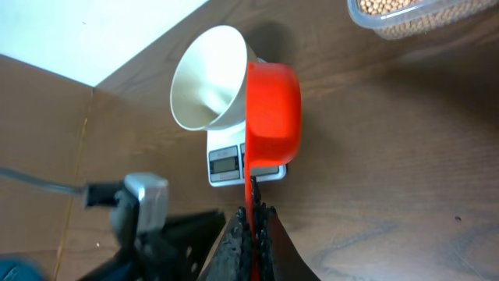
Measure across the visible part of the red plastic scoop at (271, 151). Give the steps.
True span ≈ 2.1 cm
Edges: (245, 151), (296, 152)
Apparent span = √((296 − 245)² + (152 − 151)²) = 51 px
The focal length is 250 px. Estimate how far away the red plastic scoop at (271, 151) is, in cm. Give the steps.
Distance from the camera = focal length × true span / apparent span = 250 × 2.1 / 51 = 10.3 cm
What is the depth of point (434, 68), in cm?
28.7
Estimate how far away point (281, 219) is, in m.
0.363
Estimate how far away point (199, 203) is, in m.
0.476
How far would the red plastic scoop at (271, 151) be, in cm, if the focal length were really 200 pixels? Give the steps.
Distance from the camera = focal length × true span / apparent span = 200 × 2.1 / 51 = 8.2 cm
